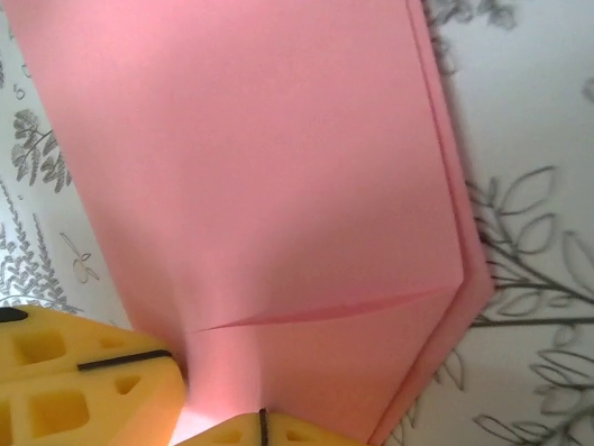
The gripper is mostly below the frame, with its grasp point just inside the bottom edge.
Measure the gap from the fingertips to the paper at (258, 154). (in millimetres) about 58 mm
